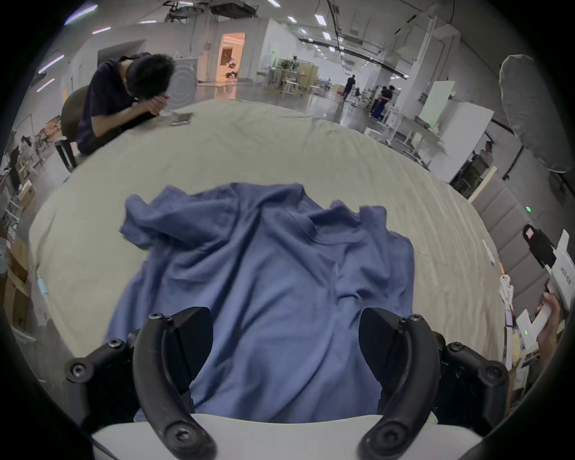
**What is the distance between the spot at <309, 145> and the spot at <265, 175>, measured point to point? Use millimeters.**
228 mm.

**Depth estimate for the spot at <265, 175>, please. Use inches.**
12.6 in.

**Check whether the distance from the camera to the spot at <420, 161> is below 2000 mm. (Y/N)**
N.

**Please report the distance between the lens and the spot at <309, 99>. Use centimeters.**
387.4 cm.

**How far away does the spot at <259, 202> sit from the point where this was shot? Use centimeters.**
24.6 cm.

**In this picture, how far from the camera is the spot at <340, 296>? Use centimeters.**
19.6 cm.

